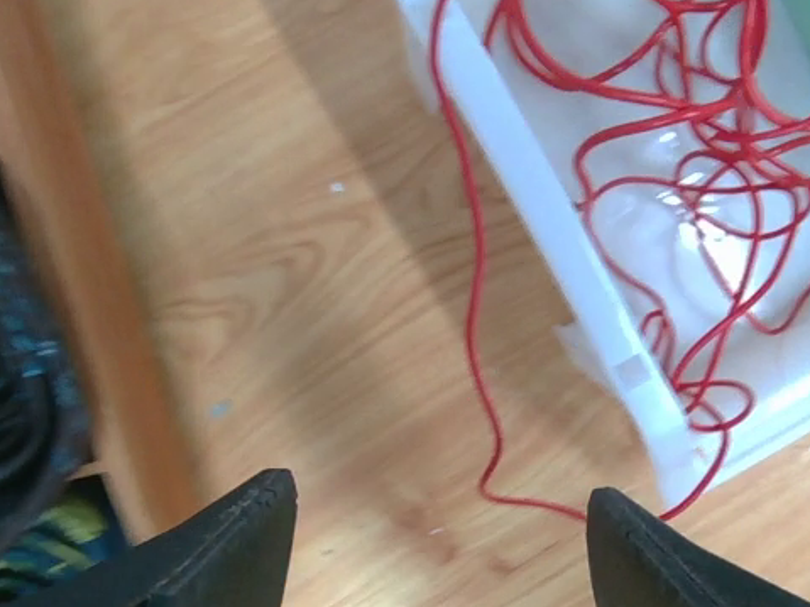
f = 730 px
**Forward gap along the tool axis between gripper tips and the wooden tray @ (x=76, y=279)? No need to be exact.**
roughly 6 centimetres

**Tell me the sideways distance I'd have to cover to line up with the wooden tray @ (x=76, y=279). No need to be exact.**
10 centimetres to the left

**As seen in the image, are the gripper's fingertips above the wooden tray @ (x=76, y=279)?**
no

